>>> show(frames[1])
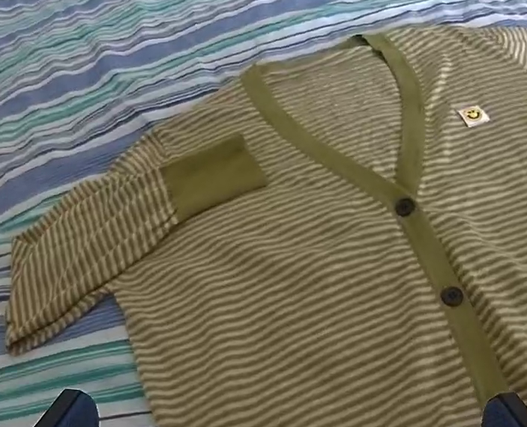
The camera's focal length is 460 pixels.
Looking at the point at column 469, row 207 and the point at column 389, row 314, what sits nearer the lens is the point at column 389, row 314.
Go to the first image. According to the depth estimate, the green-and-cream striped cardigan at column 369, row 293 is 31.0 centimetres from the camera.
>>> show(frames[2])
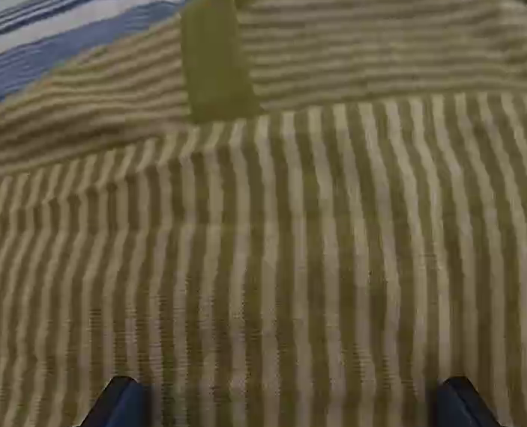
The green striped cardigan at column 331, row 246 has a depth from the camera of 12.2 centimetres.
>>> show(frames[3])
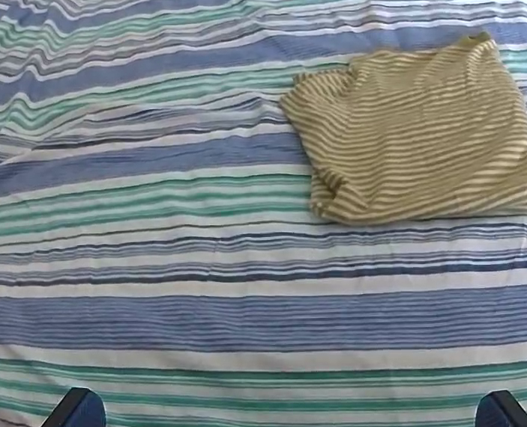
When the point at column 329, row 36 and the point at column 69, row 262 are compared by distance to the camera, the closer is the point at column 69, row 262.
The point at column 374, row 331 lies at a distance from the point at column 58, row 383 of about 26.0 centimetres.
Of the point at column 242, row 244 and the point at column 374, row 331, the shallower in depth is the point at column 374, row 331.
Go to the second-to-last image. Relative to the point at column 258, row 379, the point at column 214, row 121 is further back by 4.7 centimetres.
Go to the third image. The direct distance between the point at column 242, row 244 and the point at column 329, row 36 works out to 34.4 centimetres.
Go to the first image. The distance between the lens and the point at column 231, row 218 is 38.8 centimetres.
